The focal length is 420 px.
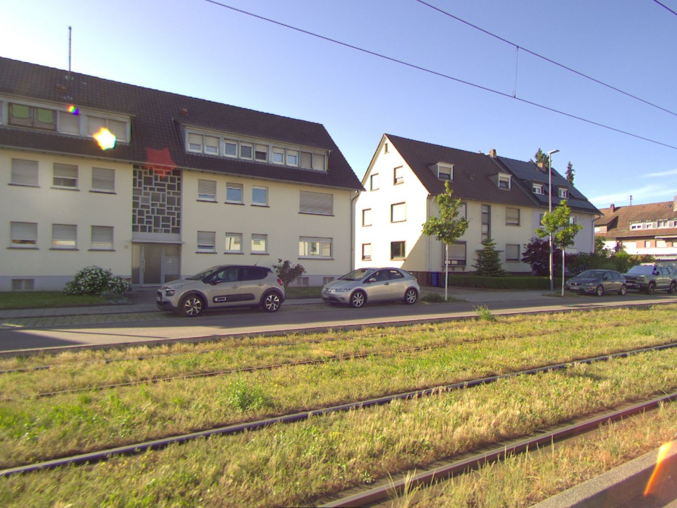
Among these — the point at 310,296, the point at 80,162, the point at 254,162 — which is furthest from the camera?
the point at 254,162

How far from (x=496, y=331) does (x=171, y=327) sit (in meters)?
7.18

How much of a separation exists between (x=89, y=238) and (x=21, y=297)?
251 inches

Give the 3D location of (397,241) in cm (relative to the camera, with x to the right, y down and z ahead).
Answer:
(467, -100, 3371)

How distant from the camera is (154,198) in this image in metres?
20.9

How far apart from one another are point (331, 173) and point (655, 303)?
17.3 metres

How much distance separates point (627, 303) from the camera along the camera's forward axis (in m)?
15.9

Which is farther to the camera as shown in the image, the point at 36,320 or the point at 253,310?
the point at 253,310

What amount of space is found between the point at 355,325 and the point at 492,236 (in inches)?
1085

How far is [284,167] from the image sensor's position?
2431 cm

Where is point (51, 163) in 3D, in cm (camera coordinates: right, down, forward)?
(-1293, -391, 1836)

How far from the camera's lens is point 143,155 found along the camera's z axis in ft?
64.9

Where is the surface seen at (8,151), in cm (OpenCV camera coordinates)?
(-1414, -423, 1742)

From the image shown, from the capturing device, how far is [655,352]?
23.5ft

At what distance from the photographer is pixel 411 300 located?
16.4 metres

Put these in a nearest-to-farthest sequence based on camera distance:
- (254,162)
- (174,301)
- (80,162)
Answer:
(174,301), (80,162), (254,162)

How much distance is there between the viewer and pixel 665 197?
68764 millimetres

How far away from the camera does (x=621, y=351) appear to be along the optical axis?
7258mm

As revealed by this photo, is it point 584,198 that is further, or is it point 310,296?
point 584,198

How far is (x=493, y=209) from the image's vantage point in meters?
34.2

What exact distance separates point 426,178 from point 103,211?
2123 centimetres

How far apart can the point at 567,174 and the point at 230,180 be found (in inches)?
1721

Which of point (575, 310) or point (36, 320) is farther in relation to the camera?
point (575, 310)
